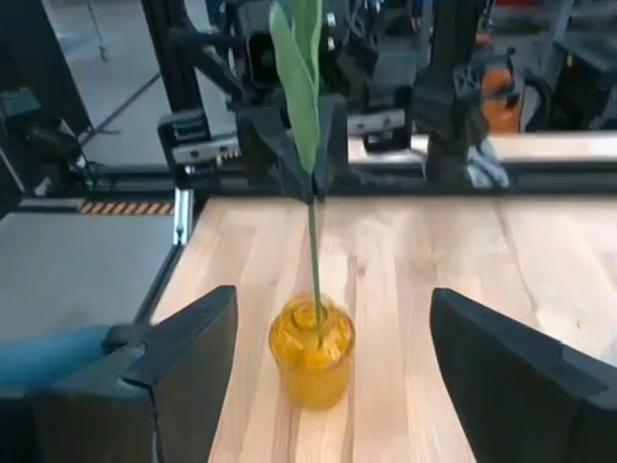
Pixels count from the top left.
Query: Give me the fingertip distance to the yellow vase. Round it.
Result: 24 centimeters.
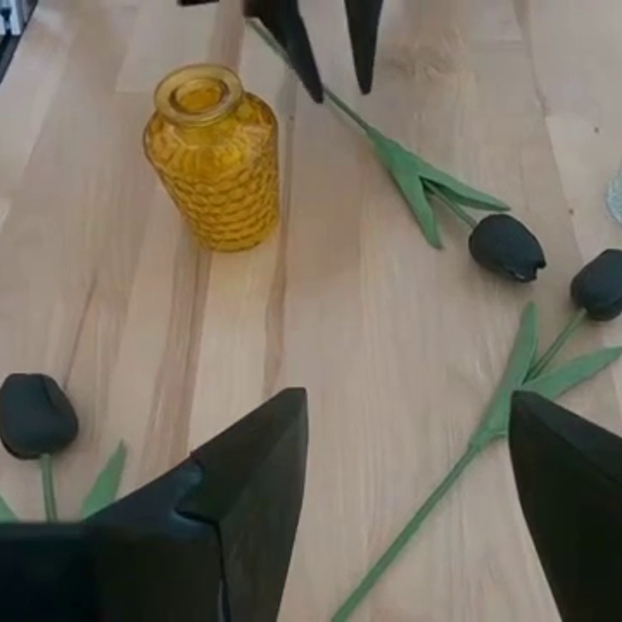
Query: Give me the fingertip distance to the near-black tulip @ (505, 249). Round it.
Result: 23 centimeters.
